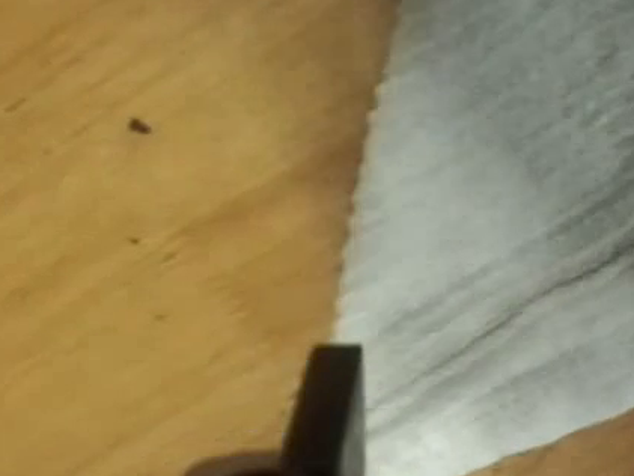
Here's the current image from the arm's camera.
Quick one: depth of the spot at pixel (x=381, y=472) in inches? Just the number. -> 10.6
Depth reading at the spot at pixel (x=413, y=437) in inches? Just the number. -> 10.3
distance from camera to the spot at pixel (x=422, y=395) in inches? Just the number. -> 10.1
Work out how far the spot at pixel (x=220, y=178) is from the camera's viewpoint. In inches, please. Just the number. -> 9.6
please estimate depth for the spot at pixel (x=613, y=229)
In inches, please. Just the number. -> 9.1
Distance of the spot at pixel (x=613, y=229) relative to the spot at pixel (x=220, y=178) in inches? Just the number. -> 3.4
Give me the range from the camera to the spot at pixel (x=411, y=374). In inches, please. Just the number. -> 10.0
